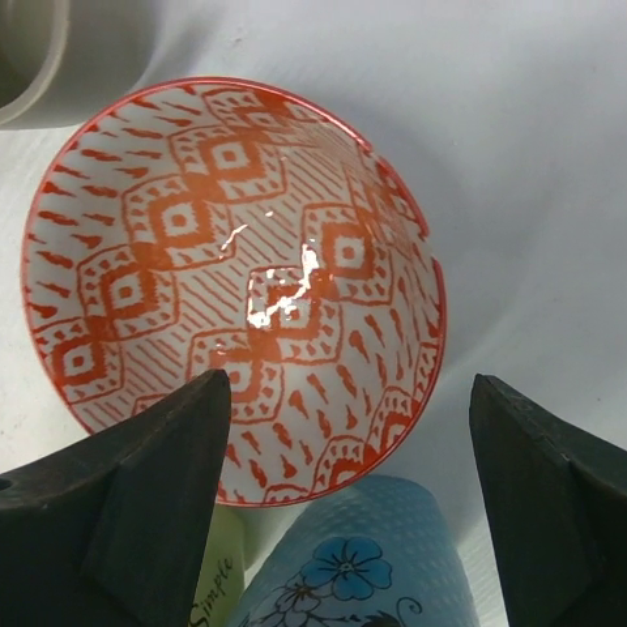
Q1. In terms of the image's left and right, which way does the orange dotted plate at x=227, y=251 go to reach the blue mug at x=362, y=568?
A1. Right.

Q2. Would a 3.5 centimeters advance along the gripper axis move the fingertips beyond the level of the orange dotted plate at x=227, y=251? Reply YES or NO.
A2. NO.

Q3. In this photo, which way must the blue mug at x=362, y=568 travel vertically to reach the orange dotted plate at x=227, y=251: up or down?
A3. Up.

